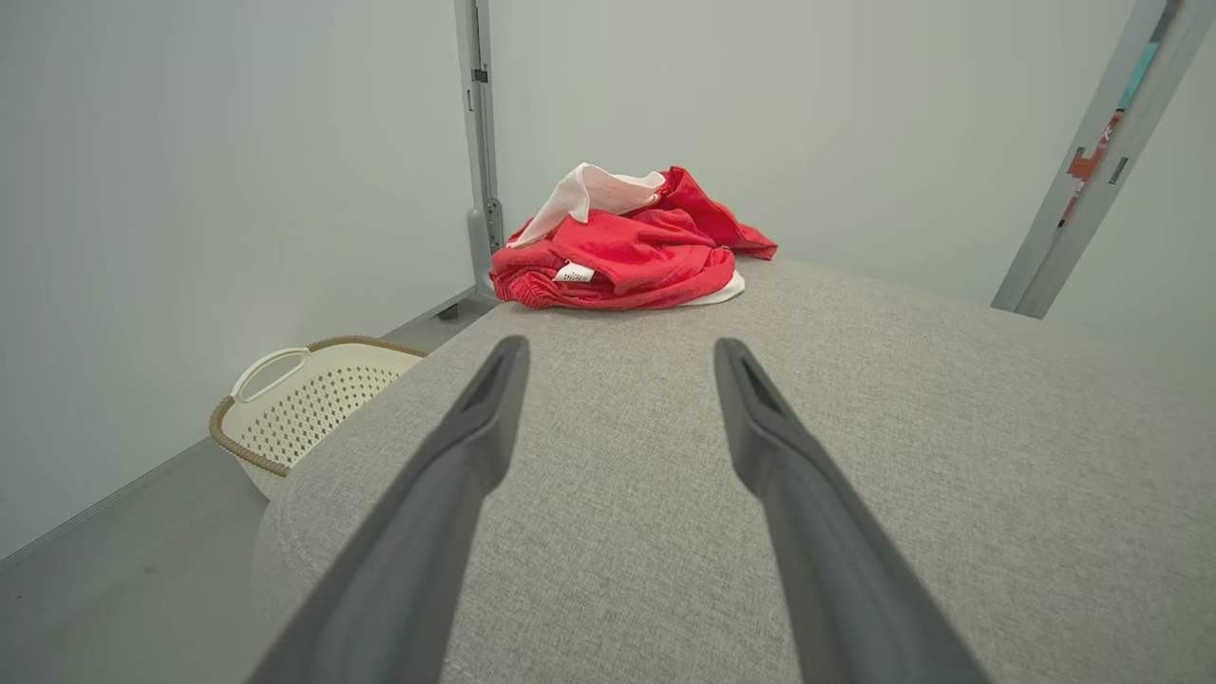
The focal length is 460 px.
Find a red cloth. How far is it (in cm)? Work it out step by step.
Location: (656, 253)
Edges: (610, 213), (654, 308)
Apparent size = sqrt((654 - 610)^2 + (308 - 213)^2) = 105 px
Real size ≈ 9.4 cm
Depth = focal length * real size / apparent size = 460 * 9.4 / 105 = 41.2 cm
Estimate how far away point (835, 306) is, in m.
0.417
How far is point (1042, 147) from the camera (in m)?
0.597
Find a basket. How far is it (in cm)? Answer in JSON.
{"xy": [272, 424], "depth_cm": 65.0}
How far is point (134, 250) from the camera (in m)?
0.484
